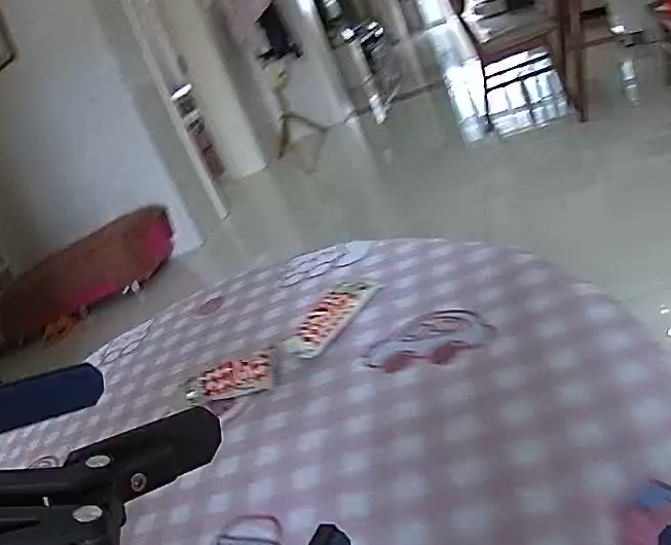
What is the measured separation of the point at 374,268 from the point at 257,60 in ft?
13.543

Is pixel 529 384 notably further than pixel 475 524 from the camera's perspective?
Yes

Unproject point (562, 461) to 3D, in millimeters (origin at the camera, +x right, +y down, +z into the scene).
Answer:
(78, 66, 204)

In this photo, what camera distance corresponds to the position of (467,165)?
2693 mm

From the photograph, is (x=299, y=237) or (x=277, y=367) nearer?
(x=277, y=367)

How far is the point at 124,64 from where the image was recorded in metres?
3.005

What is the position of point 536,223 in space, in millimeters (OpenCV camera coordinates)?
(627, -163, 1936)

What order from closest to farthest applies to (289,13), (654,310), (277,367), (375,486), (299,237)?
1. (375,486)
2. (277,367)
3. (654,310)
4. (299,237)
5. (289,13)

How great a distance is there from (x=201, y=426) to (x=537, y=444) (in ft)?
0.396

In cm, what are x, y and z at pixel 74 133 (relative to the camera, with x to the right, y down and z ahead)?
(-141.6, -76.1, 313.0)

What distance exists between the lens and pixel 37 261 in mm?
3505

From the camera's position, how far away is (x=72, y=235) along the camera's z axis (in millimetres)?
3405

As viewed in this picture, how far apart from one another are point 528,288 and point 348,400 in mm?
105

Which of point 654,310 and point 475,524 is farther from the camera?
point 654,310

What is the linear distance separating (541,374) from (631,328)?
4.5cm

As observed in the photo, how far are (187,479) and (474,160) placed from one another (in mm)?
2549

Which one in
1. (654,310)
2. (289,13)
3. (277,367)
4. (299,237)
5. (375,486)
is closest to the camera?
(375,486)

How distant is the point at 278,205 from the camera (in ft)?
11.098

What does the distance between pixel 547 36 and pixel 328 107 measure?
2.032m

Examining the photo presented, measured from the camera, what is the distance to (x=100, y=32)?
2872mm

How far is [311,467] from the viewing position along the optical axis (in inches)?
10.55

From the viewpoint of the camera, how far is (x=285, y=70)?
436.6 cm

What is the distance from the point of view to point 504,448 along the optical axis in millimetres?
224
